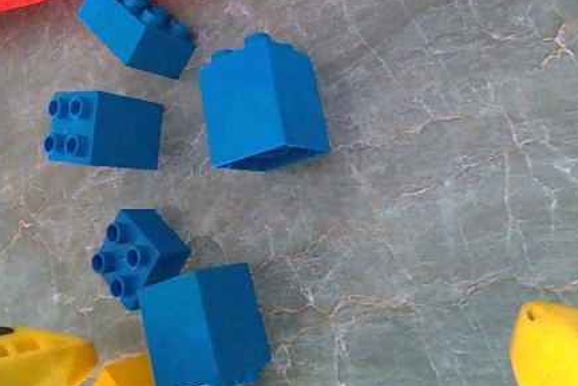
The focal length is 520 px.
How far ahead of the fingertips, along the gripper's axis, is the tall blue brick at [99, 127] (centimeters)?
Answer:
Approx. 13.0 cm.
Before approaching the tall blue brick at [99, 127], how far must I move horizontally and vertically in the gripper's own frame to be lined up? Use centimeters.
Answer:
Move 6.3 cm to the left and 2.3 cm down.
